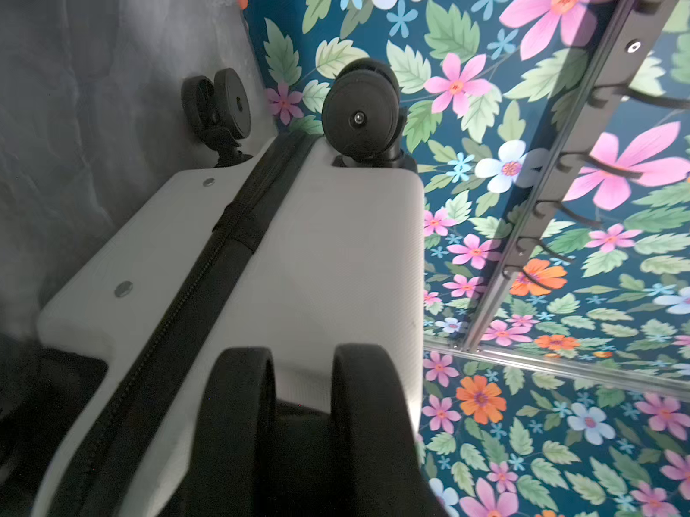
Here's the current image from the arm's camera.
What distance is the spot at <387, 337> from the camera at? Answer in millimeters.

123 mm

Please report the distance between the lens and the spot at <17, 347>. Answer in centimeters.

14.6 cm

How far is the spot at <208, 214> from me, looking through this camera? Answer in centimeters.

18.8 cm

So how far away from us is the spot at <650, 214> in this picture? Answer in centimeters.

49.8 cm

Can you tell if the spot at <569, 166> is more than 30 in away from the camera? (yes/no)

no

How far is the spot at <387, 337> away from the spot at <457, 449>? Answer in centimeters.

79.6 cm

